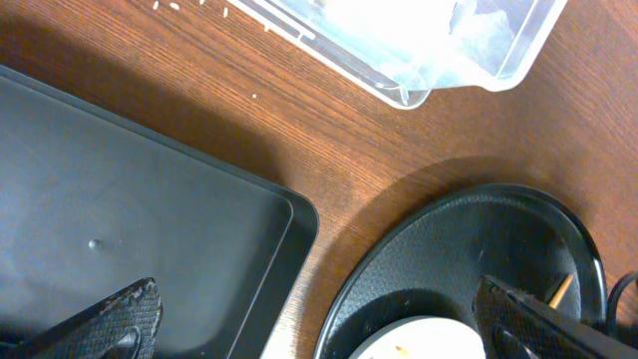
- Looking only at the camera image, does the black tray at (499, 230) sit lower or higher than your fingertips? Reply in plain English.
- The black tray at (499, 230) is higher in the camera image.
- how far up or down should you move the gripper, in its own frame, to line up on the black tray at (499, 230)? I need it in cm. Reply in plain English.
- The up/down offset of the black tray at (499, 230) from the tool axis, in the end effector's frame, is 12.2 cm down.
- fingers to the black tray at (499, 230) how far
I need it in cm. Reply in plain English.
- Straight-line range from the fingertips to the black tray at (499, 230): 30.5 cm.
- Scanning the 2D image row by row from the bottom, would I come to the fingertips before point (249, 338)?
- No.
